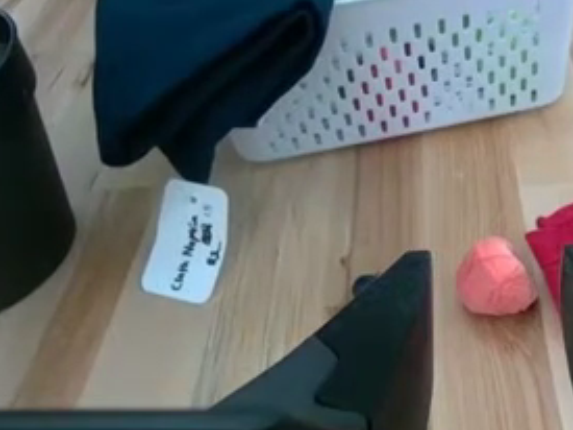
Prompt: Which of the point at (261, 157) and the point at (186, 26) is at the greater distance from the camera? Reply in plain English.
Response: Between the point at (261, 157) and the point at (186, 26), the more distant from the lens is the point at (261, 157).

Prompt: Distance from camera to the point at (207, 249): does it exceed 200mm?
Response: Yep

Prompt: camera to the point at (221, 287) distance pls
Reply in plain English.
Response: Relative to the camera, the point at (221, 287) sits at a depth of 305mm.

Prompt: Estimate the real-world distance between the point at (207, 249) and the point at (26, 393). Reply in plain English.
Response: The distance separating the point at (207, 249) and the point at (26, 393) is roughly 85mm.

